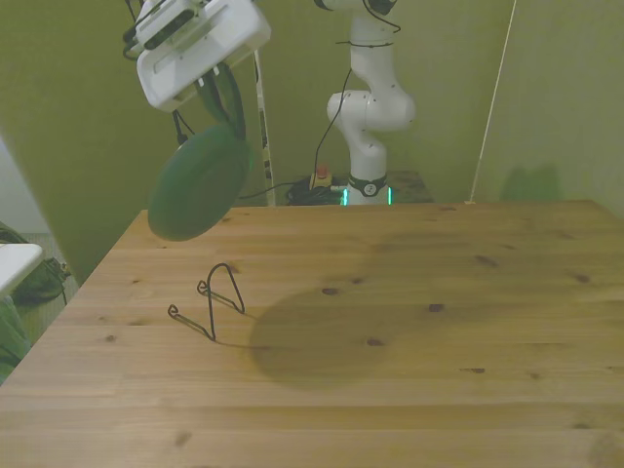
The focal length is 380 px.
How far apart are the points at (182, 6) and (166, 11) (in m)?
0.022
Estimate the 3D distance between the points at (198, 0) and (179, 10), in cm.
2.7
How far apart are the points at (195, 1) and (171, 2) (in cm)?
3.1
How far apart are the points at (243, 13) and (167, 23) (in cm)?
11.0
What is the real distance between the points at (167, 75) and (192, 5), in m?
0.095
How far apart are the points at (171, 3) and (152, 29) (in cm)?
4.7
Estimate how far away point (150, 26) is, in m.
0.504
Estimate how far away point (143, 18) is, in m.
0.505
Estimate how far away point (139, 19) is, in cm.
51.0
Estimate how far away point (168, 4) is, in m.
0.481
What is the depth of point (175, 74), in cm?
51.7
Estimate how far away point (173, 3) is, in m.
0.481
